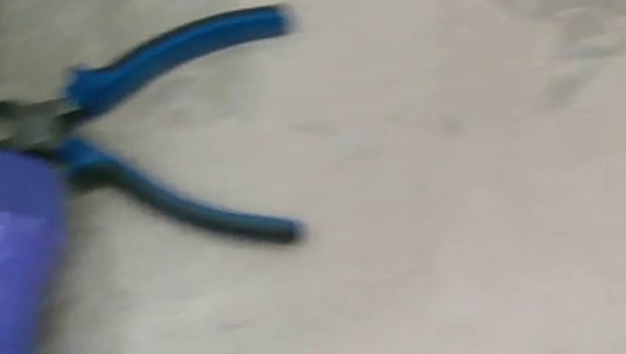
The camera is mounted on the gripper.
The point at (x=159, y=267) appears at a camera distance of 35.9 cm.
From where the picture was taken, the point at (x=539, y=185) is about 35.7 cm away.
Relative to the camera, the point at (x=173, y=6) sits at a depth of 41.0 cm.
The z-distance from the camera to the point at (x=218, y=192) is 37.0 cm.
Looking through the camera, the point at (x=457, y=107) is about 37.6 cm away.
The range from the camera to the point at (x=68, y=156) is 36.2 cm.
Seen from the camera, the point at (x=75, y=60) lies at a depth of 40.2 cm.
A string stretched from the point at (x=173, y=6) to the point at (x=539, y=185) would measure 20.2 cm.
